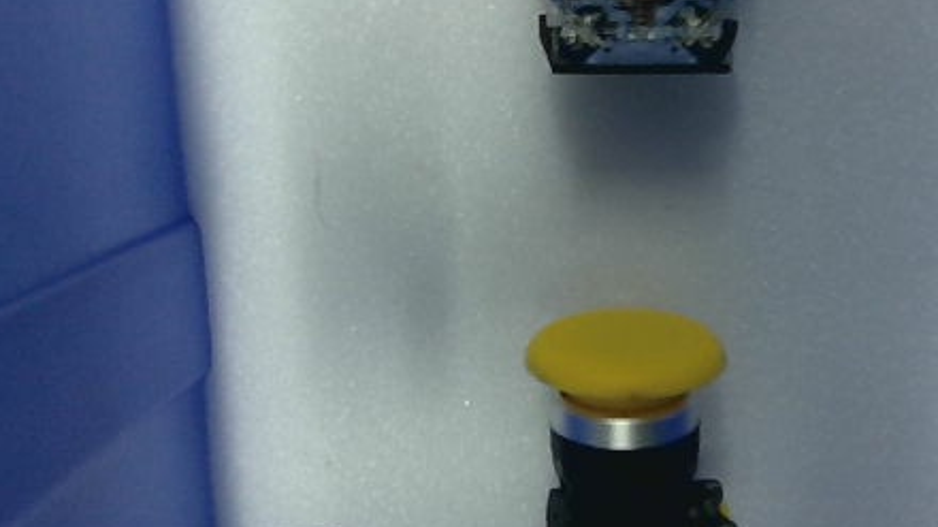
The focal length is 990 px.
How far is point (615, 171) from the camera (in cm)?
20.8
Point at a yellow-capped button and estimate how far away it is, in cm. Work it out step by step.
Location: (627, 361)
Edge pixels: (527, 361), (723, 361)
Span in pixels = 723 − 527 = 196 px
Real span ≈ 3.9 cm
Distance = focal length × real span ÷ span in pixels = 990 × 3.9 ÷ 196 = 19.7 cm
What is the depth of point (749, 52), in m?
0.204
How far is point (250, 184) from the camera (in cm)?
20.8
